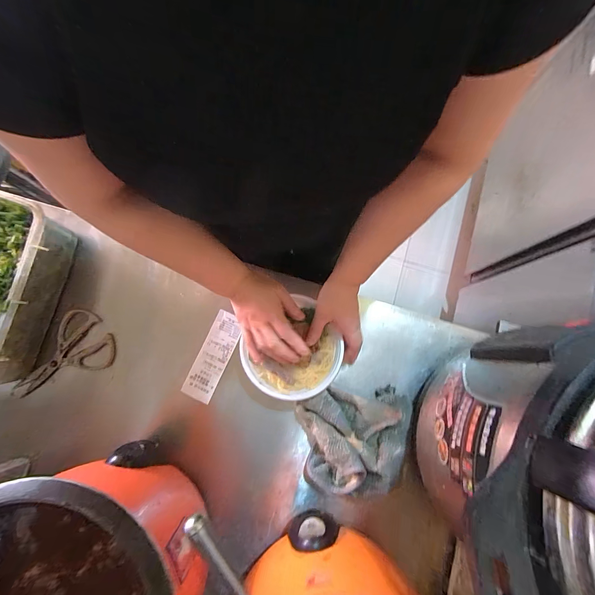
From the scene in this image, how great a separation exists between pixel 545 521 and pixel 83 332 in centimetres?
65.7

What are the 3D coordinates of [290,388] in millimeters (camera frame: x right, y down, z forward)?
(-12, 145, 482)

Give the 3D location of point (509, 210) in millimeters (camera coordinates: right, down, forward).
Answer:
(662, -273, 948)

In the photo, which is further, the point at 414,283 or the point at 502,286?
the point at 414,283

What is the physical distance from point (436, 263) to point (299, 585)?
1.23m

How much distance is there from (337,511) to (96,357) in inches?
19.15

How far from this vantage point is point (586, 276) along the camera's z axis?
0.61m

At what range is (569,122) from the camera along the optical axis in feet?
2.56

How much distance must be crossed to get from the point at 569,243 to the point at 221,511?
2.914 ft

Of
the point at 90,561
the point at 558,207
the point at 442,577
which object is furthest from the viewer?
the point at 558,207

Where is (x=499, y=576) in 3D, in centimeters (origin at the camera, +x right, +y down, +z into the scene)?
(15.5, 21.4, 23.3)

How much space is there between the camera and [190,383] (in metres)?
0.53

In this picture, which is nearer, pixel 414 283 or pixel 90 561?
pixel 90 561

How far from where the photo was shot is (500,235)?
0.96 meters

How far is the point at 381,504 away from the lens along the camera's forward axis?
1.590 feet

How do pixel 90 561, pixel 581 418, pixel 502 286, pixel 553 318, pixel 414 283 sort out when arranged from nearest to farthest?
pixel 581 418, pixel 90 561, pixel 553 318, pixel 502 286, pixel 414 283

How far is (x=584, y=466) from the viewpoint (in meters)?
0.22

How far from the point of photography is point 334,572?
0.35 meters

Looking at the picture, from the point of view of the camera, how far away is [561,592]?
0.721 ft

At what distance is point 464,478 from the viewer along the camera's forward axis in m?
0.33

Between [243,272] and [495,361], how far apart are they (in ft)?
1.16

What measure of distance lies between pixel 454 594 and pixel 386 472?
21.2cm

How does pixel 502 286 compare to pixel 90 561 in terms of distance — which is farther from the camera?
pixel 502 286
